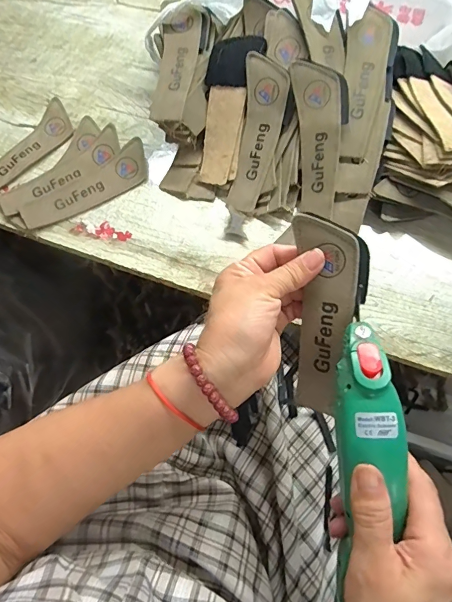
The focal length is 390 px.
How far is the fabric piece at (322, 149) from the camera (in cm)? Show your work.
Endpoints: (318, 64), (329, 220)
Physical size ≈ 15.7 cm
Size in the image = √((329 − 318)² + (220 − 64)²) = 156 px
Depth = focal length × physical size / size in the image = 390 × 15.7 / 156 = 39.2 cm
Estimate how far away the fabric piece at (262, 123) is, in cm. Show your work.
Endpoints: (269, 58), (246, 213)
Physical size ≈ 16.5 cm
Size in the image = √((269 − 246)² + (213 − 58)²) = 157 px
Depth = focal length × physical size / size in the image = 390 × 16.5 / 157 = 41.0 cm
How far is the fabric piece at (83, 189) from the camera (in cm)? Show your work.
Endpoints: (19, 213), (144, 153)
Physical size ≈ 15.6 cm
Size in the image = √((144 − 19)² + (213 − 153)²) = 139 px
Depth = focal length × physical size / size in the image = 390 × 15.6 / 139 = 43.8 cm
